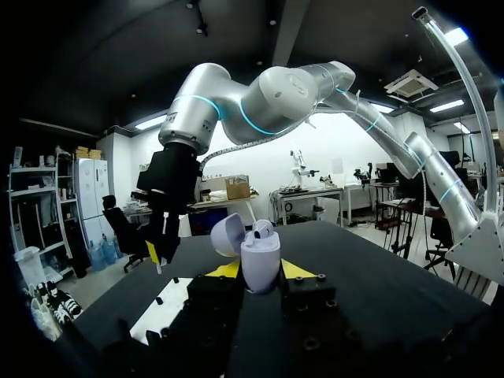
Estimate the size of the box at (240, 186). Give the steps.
Actual size ≈ 35.5 cm
Opposite edges: (226, 188), (249, 185)
Apparent size = √((249 − 226)² + (188 − 185)²) = 23 px
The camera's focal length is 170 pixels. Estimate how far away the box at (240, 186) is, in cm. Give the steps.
Depth = focal length × actual size / apparent size = 170 × 35.5 / 23 = 262.4 cm
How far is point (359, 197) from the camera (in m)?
3.169
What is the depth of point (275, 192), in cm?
274.9
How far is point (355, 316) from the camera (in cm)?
16.4
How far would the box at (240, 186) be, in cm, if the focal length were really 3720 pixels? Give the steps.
Depth = focal length × actual size / apparent size = 3720 × 35.5 / 23 = 5741.7 cm
